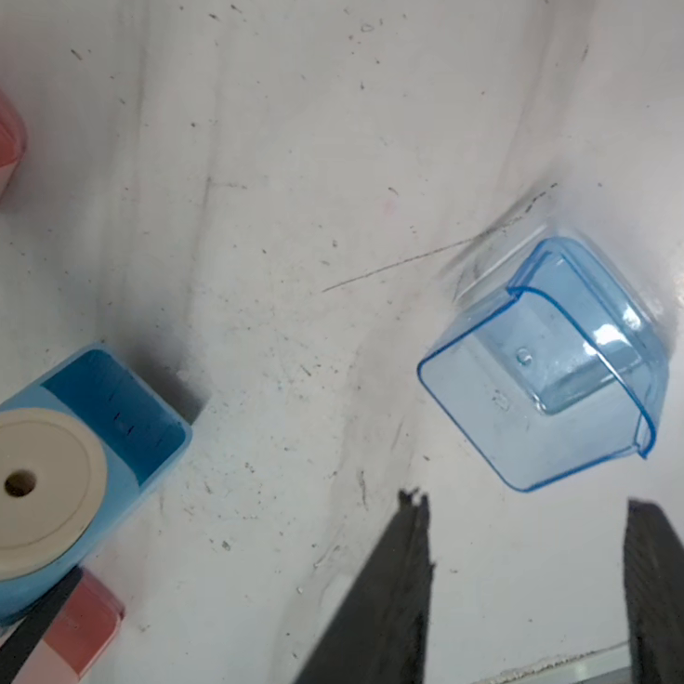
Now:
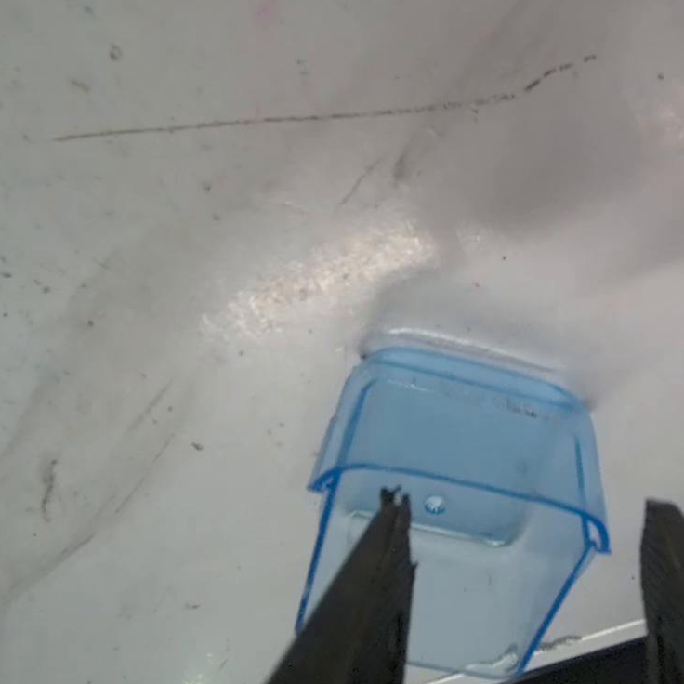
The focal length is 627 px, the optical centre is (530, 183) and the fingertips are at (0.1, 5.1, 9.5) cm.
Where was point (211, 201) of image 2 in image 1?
[393, 310]
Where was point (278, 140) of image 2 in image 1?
[413, 270]
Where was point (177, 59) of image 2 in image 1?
[360, 240]
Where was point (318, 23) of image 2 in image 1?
[413, 205]
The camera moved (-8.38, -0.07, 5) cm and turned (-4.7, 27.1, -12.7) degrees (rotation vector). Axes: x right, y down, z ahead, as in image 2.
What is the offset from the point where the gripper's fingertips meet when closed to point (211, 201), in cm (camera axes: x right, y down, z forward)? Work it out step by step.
Match in image 1: (393, 310)
Lens distortion: small
Without the rotation = (393, 310) rotated by (4.7, -27.1, 12.7) degrees = (-7, 203)
Shift in x = -7 − 211 = -218 px
Pixels from centre = -7 − 530 = -537 px
Depth = (focal length × move right − pixels from centre × move ahead) / shift = (627 × (-8.38) − (-537) × 5) / (-218) = (-5254.26 − (-2685)) / (-218) = -2569.26 / (-218) = 11.8 cm
Right of the camera = (x − centre x) × depth / focal length = (211 − 530) × 11.8 / 627 = -6.0 cm
Down from the camera = (y − centre y) × depth / focal length = (201 − 183) × 11.8 / 627 = 0.3 cm
From the fingertips = (right, down, depth) − fingertips = (-6.0, 0.3, 11.8) − (0.1, 5.1, 9.5) = (-6.1, -4.8, 2.3) cm
Would closing now pinch that exact spot? no
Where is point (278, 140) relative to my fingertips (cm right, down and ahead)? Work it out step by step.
Match in image 1: (413, 270)
Lens distortion: small
Without the rotation = (413, 270) rotated by (4.7, -27.1, 12.7) degrees = (35, 159)
Shift in x = 35 − 278 = -243 px
Pixels from centre = 35 − 530 = -495 px
Depth = (focal length × move right − pixels from centre × move ahead) / shift = (627 × (-8.38) − (-495) × 5) / (-243) = (-5254.26 − (-2475)) / (-243) = -2779.26 / (-243) = 11.4 cm
Right of the camera = (x − centre x) × depth / focal length = (278 − 530) × 11.4 / 627 = -4.6 cm
Down from the camera = (y − centre y) × depth / focal length = (140 − 183) × 11.4 / 627 = -0.8 cm
From the fingertips = (right, down, depth) − fingertips = (-4.6, -0.8, 11.4) − (0.1, 5.1, 9.5) = (-4.7, -5.9, 1.9) cm
Would closing now pinch that exact spot? no
